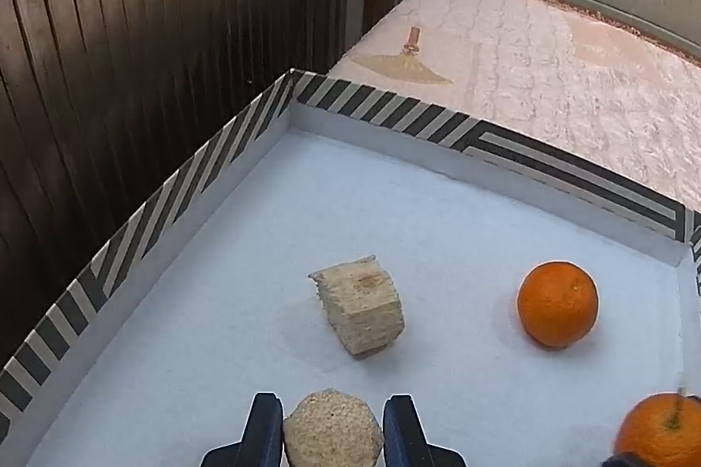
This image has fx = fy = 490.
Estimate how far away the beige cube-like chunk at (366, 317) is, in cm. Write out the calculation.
Actual span ≈ 3.1 cm
Endpoints: (344, 263), (380, 348)
Span in the image = √((380 − 344)² + (348 − 263)²) = 92 px
Distance from the camera = focal length × actual span ÷ span in the image = 490 × 3.1 ÷ 92 = 16.5 cm
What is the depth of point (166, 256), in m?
0.185
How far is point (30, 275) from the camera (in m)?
0.284
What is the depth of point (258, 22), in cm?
44.9
